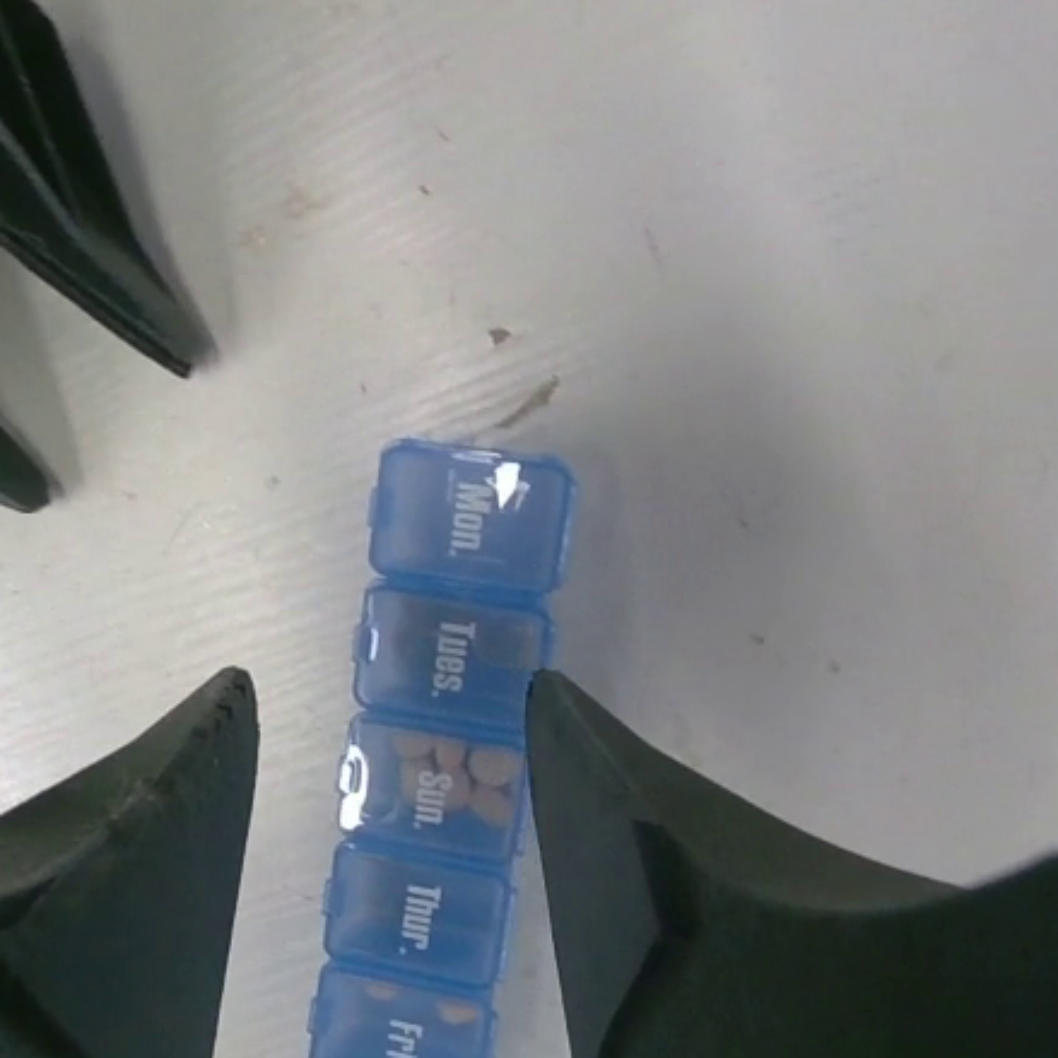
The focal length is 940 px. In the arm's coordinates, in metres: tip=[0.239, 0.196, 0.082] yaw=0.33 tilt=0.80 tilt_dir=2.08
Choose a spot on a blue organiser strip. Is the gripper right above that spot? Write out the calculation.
Blue organiser strip: pixel (471, 524)
Going straight down, the gripper lands at: (433, 643)
Offset right in the image ≈ 0.007 m
Offset up in the image ≈ 0.024 m
Image right, in the arm's axes = (cos(yaw), sin(yaw)) = (cos(0.33), sin(0.33)) = (0.946, 0.324)
Image up, in the arm's axes = (-sin(yaw), cos(yaw)) = (-0.324, 0.946)
Move = offset right × image right + offset up × image up = 0.007 × (0.946, 0.324) + 0.024 × (-0.324, 0.946) = (-0.001, 0.025) m
Target = tip + move = (0.239, 0.196) + (-0.001, 0.025) = (0.238, 0.221) m
Length of the move = √((-0.001)² + 0.025²) = 0.025 m
Lined up (within 0.02 m)? 0.025 ≥ 0.02, so no
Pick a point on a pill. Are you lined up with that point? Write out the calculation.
Pill: pixel (497, 765)
Going straight down, the gripper lands at: (433, 643)
Offset right in the image ≈ 0.013 m
Offset up in the image ≈ -0.026 m
Image right, in the arm's axes = (cos(yaw), sin(yaw)) = (cos(0.33), sin(0.33)) = (0.946, 0.324)
Image up, in the arm's axes = (-sin(yaw), cos(yaw)) = (-0.324, 0.946)
Move = offset right × image right + offset up × image up = 0.013 × (0.946, 0.324) + (-0.026) × (-0.324, 0.946) = (0.021, -0.020) m
Target = tip + move = (0.239, 0.196) + (0.021, -0.020) = (0.260, 0.176) m
Length of the move = √(0.021² + (-0.020)²) = 0.029 m
Lined up (within 0.02 m)? 0.029 ≥ 0.02, so no
